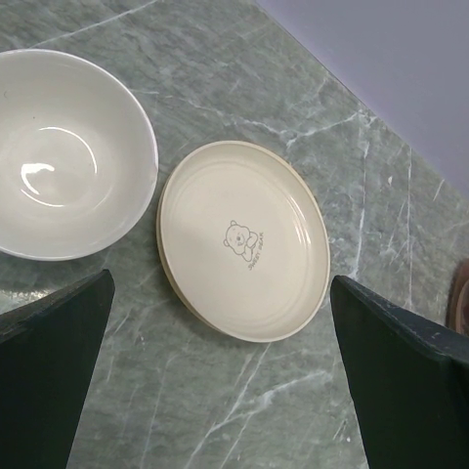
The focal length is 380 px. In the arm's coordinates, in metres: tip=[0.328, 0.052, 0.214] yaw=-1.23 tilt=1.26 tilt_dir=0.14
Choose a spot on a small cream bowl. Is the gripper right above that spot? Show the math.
Small cream bowl: at (41, 151)
Going straight down, the gripper lands at: (98, 322)
Offset right in the image ≈ -0.066 m
Offset up in the image ≈ 0.102 m
Image right, in the arm's axes = (cos(yaw), sin(yaw)) = (cos(-1.23), sin(-1.23)) = (0.334, -0.942)
Image up, in the arm's axes = (-sin(yaw), cos(yaw)) = (0.942, 0.334)
Move = offset right × image right + offset up × image up = -0.066 × (0.334, -0.942) + 0.102 × (0.942, 0.334) = (0.074, 0.096) m
Goal = tip + move = (0.328, 0.052) + (0.074, 0.096) = (0.402, 0.148) m
Length of the move = √(0.074² + 0.096²) = 0.121 m
Lined up (within 0.02 m)? 0.121 ≥ 0.02, so no
